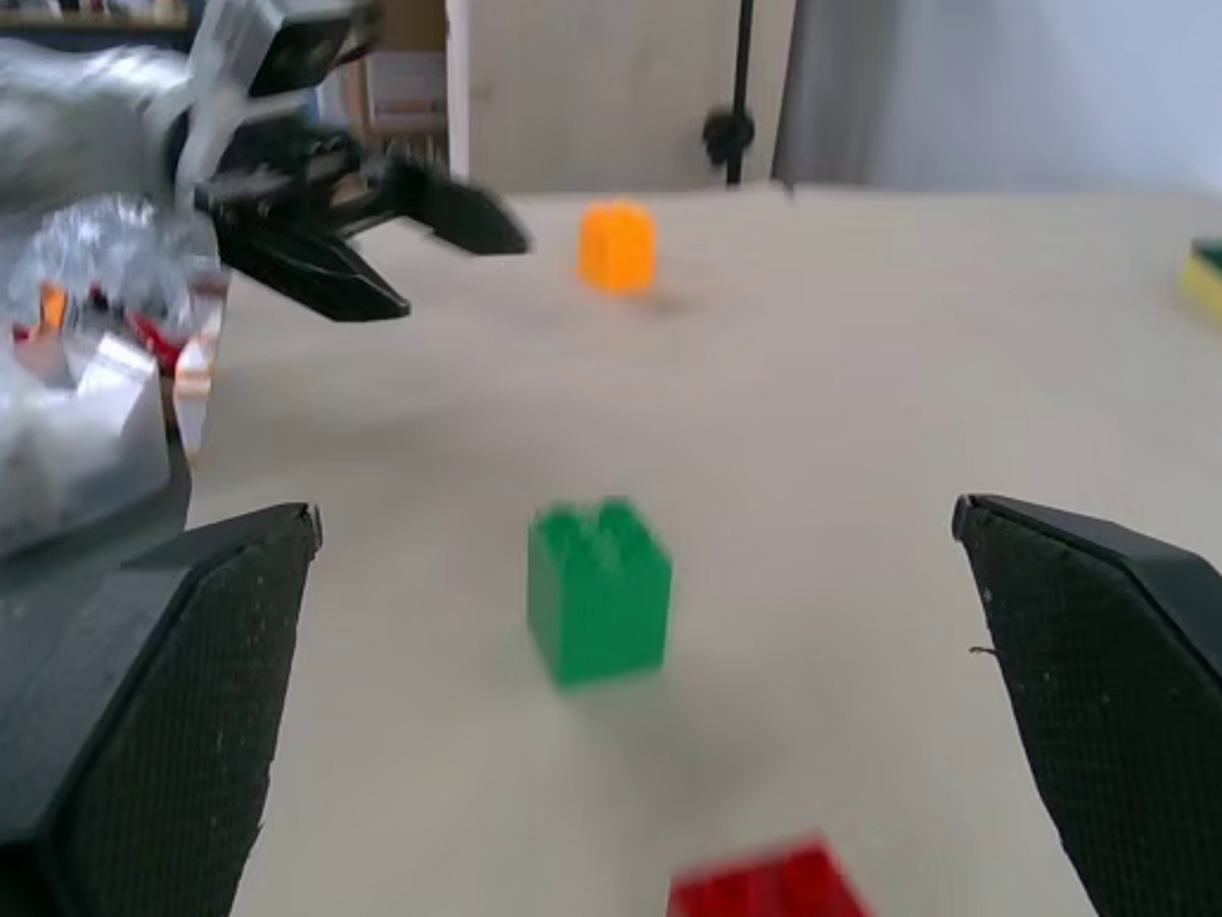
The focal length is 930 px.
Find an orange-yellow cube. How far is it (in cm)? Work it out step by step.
Pixel: (616, 226)
Opposite edges: (616, 202), (616, 292)
Size in pixels = 292 − 202 = 90 px
True size ≈ 5.1 cm
Distance = focal length × true size ÷ size in pixels = 930 × 5.1 ÷ 90 = 52.7 cm
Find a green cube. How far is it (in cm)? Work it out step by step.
Pixel: (600, 569)
Opposite edges: (599, 503), (599, 678)
Size in pixels = 678 − 503 = 175 px
True size ≈ 4.9 cm
Distance = focal length × true size ÷ size in pixels = 930 × 4.9 ÷ 175 = 26.0 cm
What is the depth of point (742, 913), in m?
0.16
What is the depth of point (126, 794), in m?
0.06
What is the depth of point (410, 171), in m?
0.39
